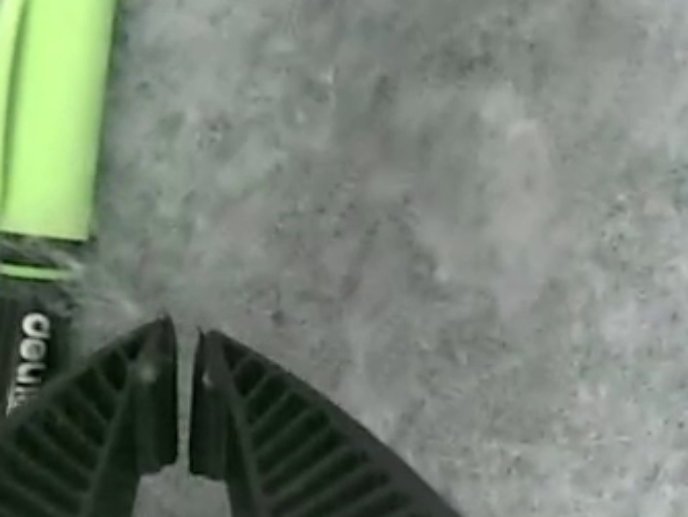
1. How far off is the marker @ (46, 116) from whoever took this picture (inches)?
4.4
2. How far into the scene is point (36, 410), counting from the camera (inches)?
4.1
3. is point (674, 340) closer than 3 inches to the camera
No.
